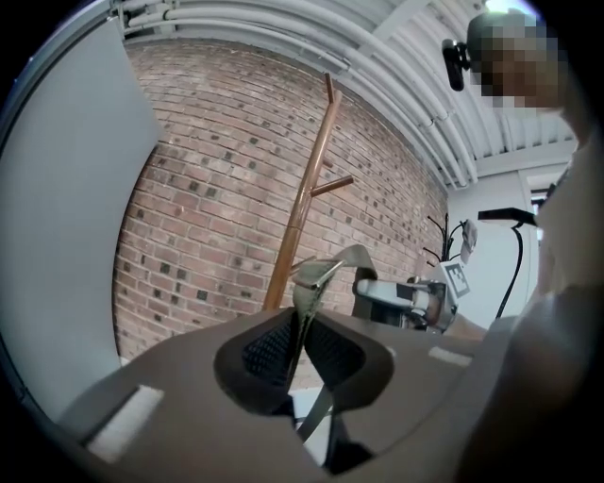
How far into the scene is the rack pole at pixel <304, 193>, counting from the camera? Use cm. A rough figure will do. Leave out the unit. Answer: 28
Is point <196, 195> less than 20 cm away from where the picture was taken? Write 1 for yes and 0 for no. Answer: 0
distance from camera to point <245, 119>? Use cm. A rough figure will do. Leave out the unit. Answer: 53
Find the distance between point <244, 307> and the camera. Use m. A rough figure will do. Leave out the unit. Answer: 0.55
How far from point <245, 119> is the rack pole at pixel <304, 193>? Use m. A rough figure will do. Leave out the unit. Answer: 0.61
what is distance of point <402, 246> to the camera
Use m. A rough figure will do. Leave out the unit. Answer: 0.92
